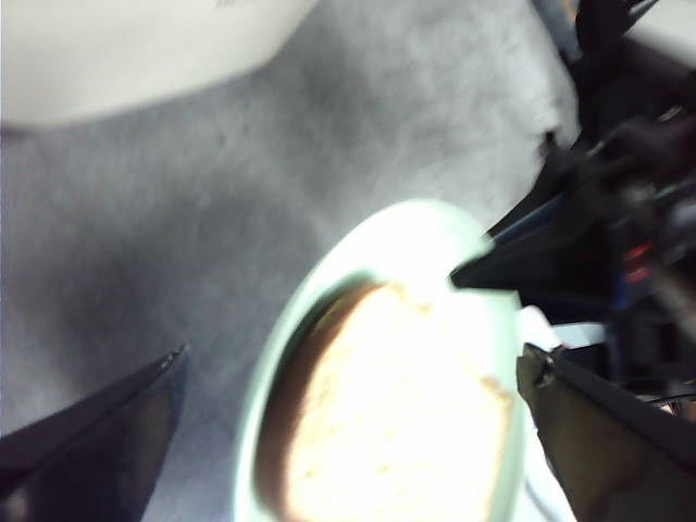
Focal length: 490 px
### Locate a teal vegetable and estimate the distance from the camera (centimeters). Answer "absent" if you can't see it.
absent

### the plate near (273,370) or the surface at (232,342) nearer to camera
Answer "absent" if you can't see it.
The plate near (273,370).

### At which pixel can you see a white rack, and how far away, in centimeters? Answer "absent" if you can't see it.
absent

### Find the bread. Give the pixel, then the depth in centimeters. Answer "absent" if you can't see it.
(393,425), 16cm

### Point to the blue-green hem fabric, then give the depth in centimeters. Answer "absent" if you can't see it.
absent

